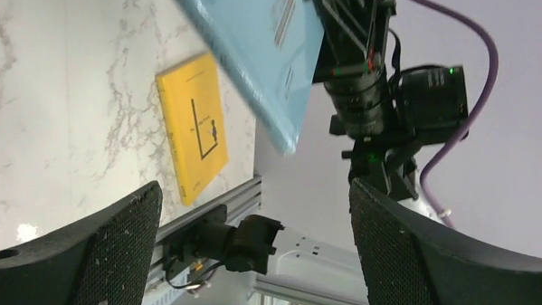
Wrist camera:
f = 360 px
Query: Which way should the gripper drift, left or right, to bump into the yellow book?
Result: left
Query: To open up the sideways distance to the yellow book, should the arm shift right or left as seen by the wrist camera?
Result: right
